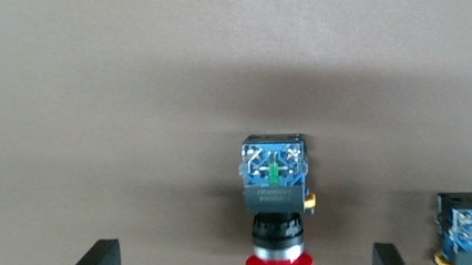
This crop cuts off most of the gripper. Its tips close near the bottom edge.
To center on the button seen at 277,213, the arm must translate right.
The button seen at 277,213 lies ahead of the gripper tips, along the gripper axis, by 71 mm.
